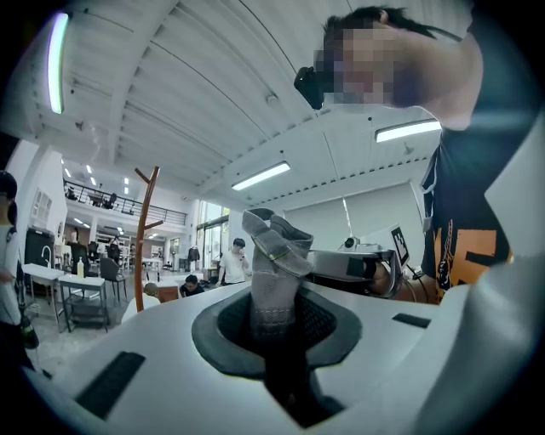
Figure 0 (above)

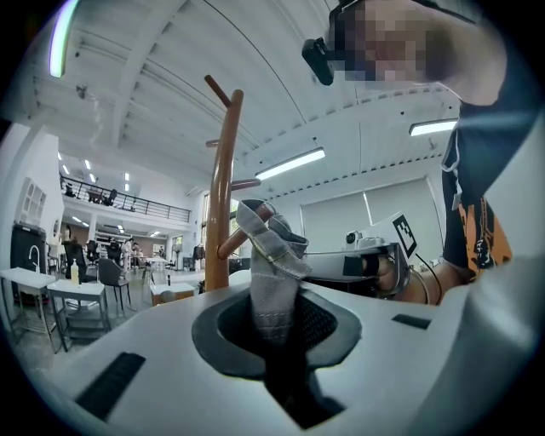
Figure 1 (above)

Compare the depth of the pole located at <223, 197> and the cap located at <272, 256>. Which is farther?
pole
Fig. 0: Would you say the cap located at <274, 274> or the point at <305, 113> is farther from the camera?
point at <305, 113>
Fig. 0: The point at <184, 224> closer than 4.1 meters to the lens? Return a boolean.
False
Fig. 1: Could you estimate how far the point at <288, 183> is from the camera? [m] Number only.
3.22
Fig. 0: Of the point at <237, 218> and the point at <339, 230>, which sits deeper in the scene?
point at <237, 218>
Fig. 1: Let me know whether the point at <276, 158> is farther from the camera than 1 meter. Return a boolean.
True
